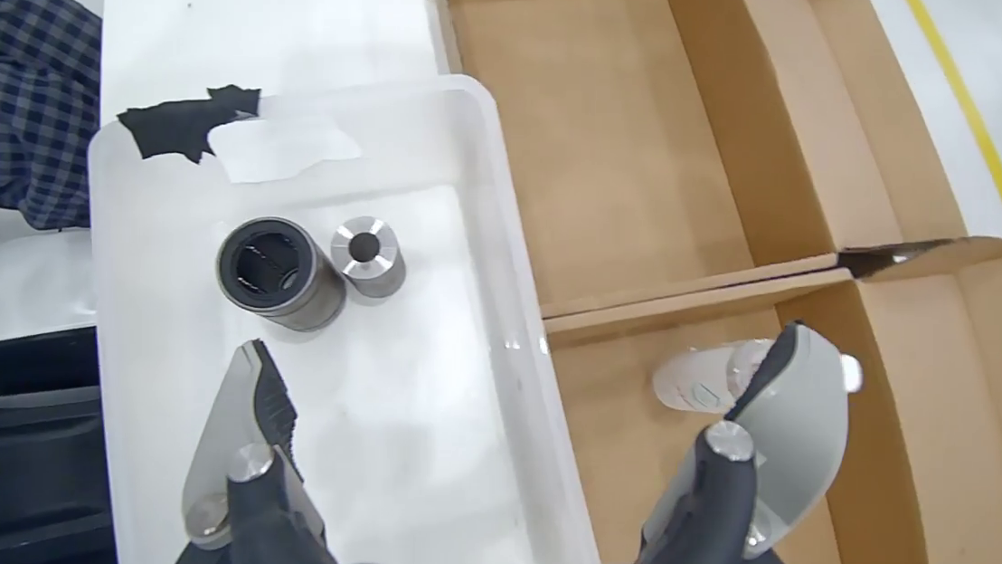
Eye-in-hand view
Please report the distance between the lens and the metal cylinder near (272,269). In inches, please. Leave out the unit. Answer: 10.0
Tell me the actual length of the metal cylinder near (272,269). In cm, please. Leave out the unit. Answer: 7.3
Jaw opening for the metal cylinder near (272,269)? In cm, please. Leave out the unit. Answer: 4.9
